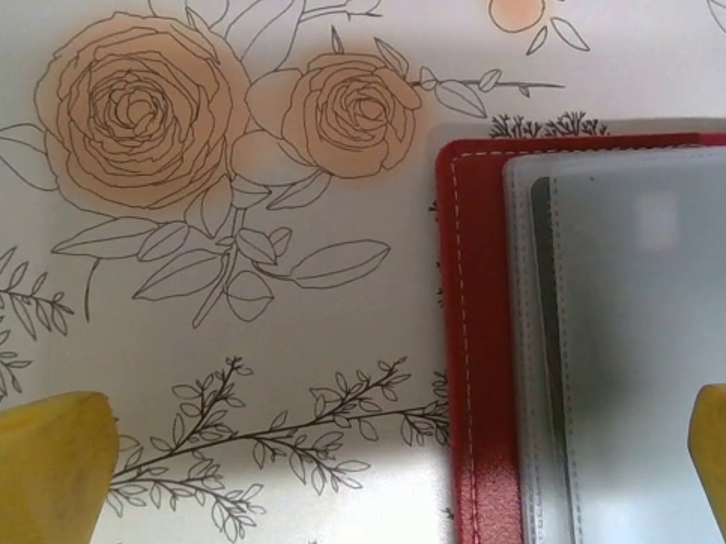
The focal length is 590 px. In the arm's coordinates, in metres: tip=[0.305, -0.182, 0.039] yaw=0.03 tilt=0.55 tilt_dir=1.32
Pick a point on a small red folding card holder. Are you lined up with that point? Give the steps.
Small red folding card holder: pixel (475, 283)
Spot straight below the gripper: (382, 379)
Error right in the picture ≈ 0.019 m
Error up in the picture ≈ 0.019 m
Picture right, in the arm's axes = (cos(yaw), sin(yaw)) = (cos(0.03), sin(0.03)) = (1.000, 0.030)
Picture up, in the arm's axes = (-sin(yaw), cos(yaw)) = (-0.030, 1.000)
Move = error right × picture right + error up × picture up = 0.019 × (1.000, 0.030) + 0.019 × (-0.030, 1.000) = (0.018, 0.020) m
New position = tip + move = (0.305, -0.182) + (0.018, 0.020) = (0.323, -0.162) m
Length of the move = √(0.018² + 0.020²) = 0.027 m
Lined up (within 0.02 m)? 0.027 ≥ 0.02, so no
